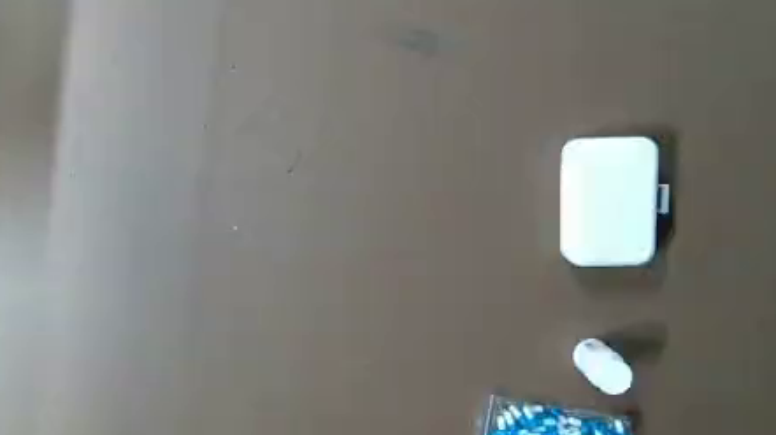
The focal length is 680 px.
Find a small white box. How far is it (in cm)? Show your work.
Location: (608, 174)
Edge pixels: (611, 137), (611, 265)
Size in the image = 265 - 137 = 128 px
Real size ≈ 10.7 cm
Distance from the camera = focal length * real size / size in the image = 680 * 10.7 / 128 = 56.8 cm
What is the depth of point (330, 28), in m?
0.583
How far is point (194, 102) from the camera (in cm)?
59.5
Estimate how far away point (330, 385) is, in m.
0.627
